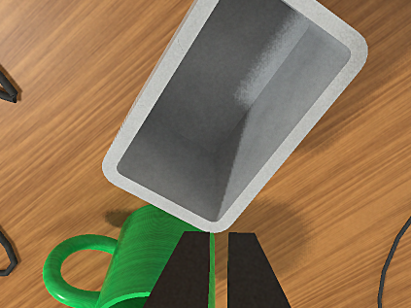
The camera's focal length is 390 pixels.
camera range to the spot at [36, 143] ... 0.253 meters
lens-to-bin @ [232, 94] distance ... 0.232 meters
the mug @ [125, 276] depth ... 0.215 meters
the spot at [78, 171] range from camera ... 0.262 meters
